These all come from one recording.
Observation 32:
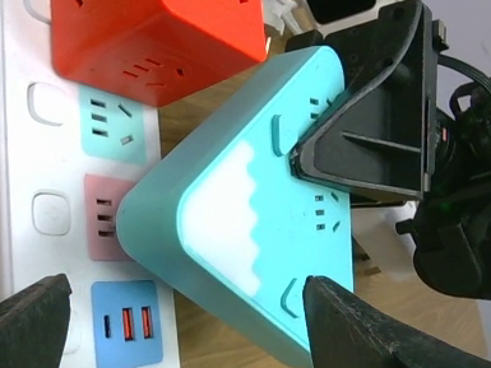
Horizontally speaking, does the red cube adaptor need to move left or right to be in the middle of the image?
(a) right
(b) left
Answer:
a
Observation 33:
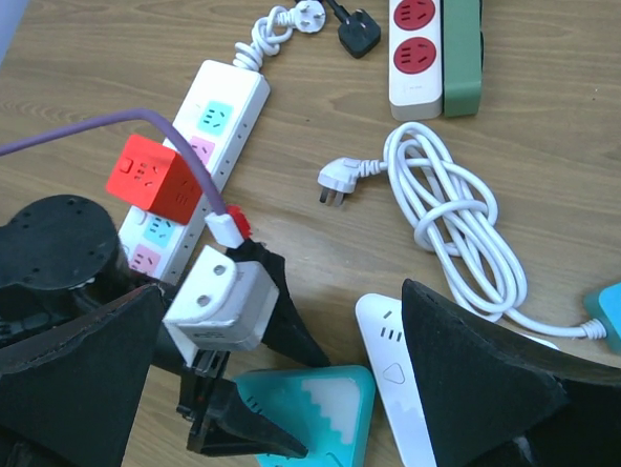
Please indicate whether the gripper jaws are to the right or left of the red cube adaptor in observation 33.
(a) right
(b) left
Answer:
a
